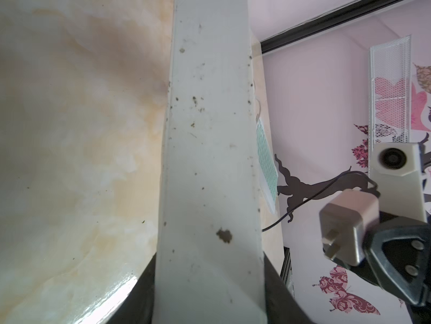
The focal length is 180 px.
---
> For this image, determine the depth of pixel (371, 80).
564 mm.
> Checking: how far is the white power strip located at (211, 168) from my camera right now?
76 mm.
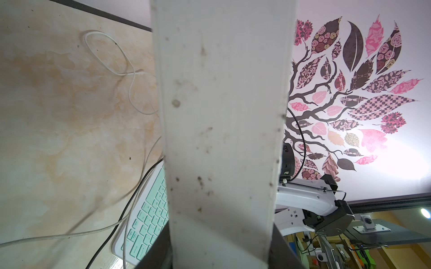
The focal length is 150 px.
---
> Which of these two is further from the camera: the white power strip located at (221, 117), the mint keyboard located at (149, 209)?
The mint keyboard.
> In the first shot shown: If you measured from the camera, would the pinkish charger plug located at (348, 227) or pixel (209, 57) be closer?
Pixel (209, 57).
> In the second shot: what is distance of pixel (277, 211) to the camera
374 mm.
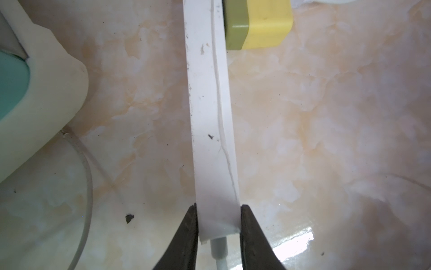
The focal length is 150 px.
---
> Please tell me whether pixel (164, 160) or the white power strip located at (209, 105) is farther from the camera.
Pixel (164, 160).
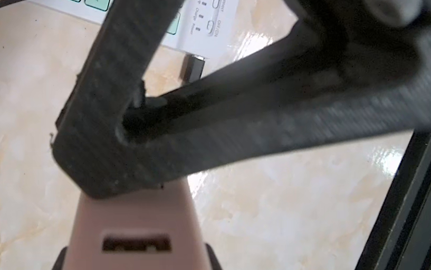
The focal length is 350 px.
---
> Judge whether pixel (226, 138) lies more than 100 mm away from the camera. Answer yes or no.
No.
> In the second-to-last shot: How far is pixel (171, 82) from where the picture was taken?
129 mm.
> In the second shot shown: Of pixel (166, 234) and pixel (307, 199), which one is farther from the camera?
Pixel (307, 199).
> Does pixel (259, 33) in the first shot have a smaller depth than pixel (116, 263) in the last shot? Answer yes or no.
No.
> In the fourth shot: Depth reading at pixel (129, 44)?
58 mm.
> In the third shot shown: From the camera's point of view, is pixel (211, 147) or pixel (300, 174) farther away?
Pixel (300, 174).
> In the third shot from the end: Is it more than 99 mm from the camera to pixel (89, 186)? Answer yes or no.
Yes.
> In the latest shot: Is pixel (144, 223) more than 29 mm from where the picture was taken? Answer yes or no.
Yes.
